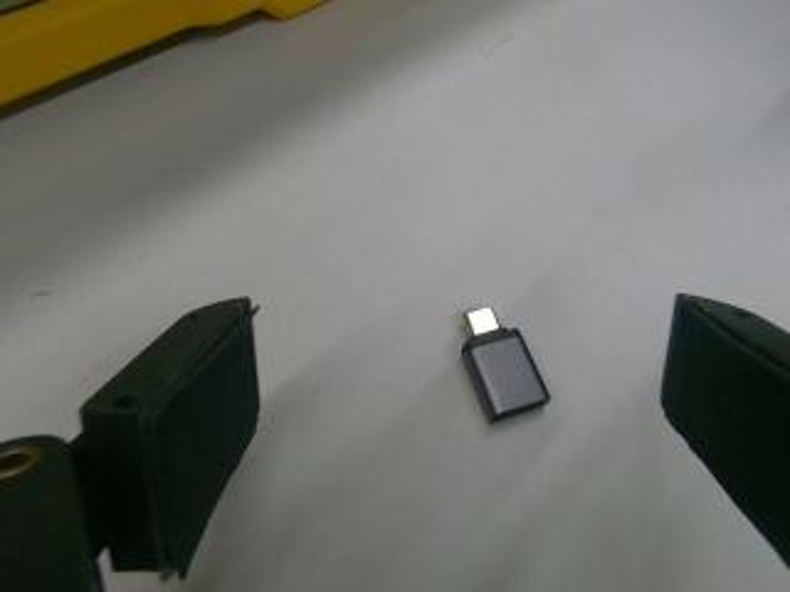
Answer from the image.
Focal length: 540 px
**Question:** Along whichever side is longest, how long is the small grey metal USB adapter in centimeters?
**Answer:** 2.7 cm

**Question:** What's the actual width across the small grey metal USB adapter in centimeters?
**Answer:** 1.4 cm

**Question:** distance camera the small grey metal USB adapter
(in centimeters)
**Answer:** 12.2 cm

